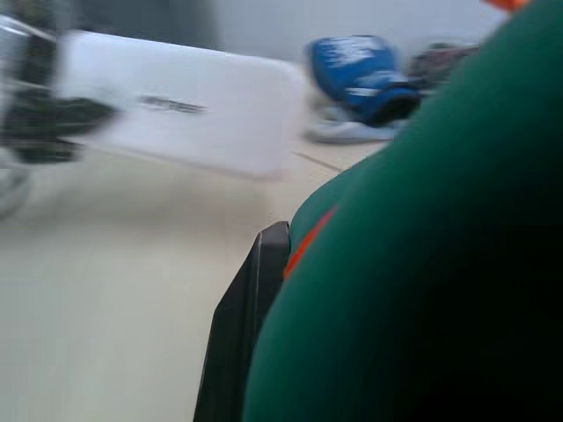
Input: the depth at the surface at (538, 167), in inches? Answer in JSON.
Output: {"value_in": 2.0}
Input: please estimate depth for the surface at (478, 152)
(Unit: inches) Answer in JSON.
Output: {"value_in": 2.1}
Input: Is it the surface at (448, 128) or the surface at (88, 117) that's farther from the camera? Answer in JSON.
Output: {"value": "surface at (88, 117)"}
